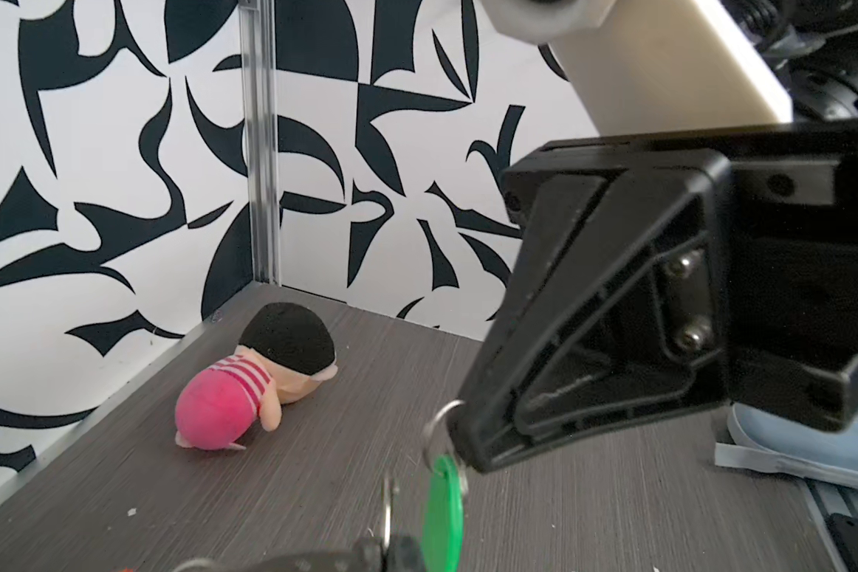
If a point cloud filter discards everything nearer than a cutoff distance, which of the pink doll at (282, 363) or the green tag at (444, 488) could survive while the other is cut?
(a) the pink doll
(b) the green tag
-> a
The gripper is over the green tag at (444, 488) and must go to the pink doll at (282, 363). Which way across the image should it move, right or left?
(a) right
(b) left
-> b
Tap the pink doll at (282, 363) on its right side, camera view. Does the pink doll at (282, 363) end up farther or closer, relative to the green tag at (444, 488)?
(a) farther
(b) closer
-> a
